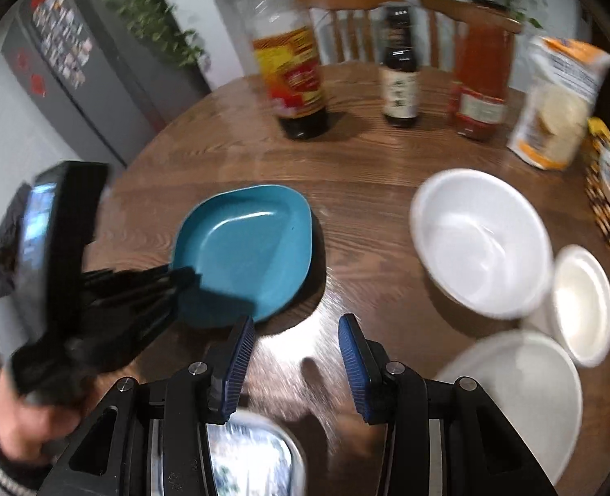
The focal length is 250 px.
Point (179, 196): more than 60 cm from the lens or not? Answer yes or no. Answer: no
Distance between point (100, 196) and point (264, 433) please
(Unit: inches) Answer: I'd say 7 in.
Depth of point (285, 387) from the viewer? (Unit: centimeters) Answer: Maybe 16 cm.
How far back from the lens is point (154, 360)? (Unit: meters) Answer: That's 0.19 m.
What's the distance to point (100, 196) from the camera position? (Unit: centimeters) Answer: Estimated at 8 cm.
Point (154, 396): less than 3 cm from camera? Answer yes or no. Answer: no
